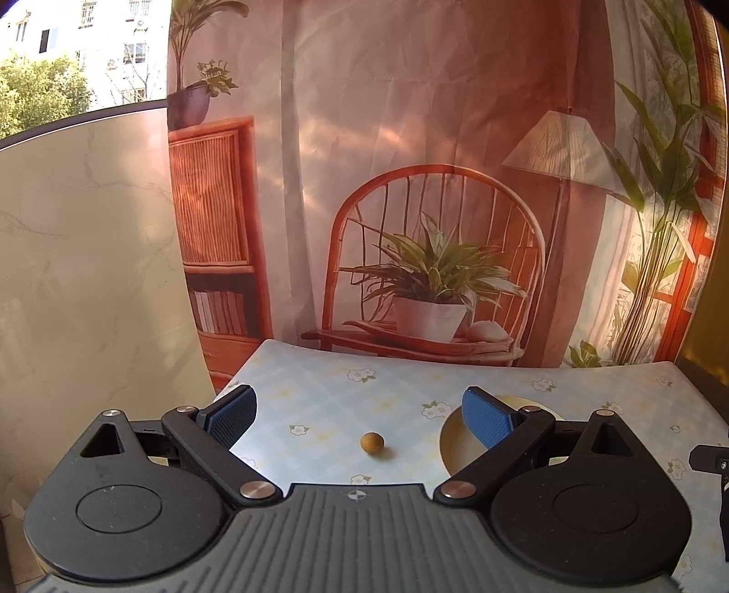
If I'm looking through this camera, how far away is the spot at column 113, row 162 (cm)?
60.4 cm.
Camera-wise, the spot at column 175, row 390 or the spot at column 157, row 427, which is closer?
The spot at column 157, row 427.
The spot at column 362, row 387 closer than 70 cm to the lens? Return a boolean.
True
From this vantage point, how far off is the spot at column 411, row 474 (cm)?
37.5 cm.
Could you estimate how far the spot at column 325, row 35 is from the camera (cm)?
42.8 cm.
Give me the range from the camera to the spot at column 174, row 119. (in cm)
51.6 cm.
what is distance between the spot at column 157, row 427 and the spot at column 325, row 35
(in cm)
59.5 cm.
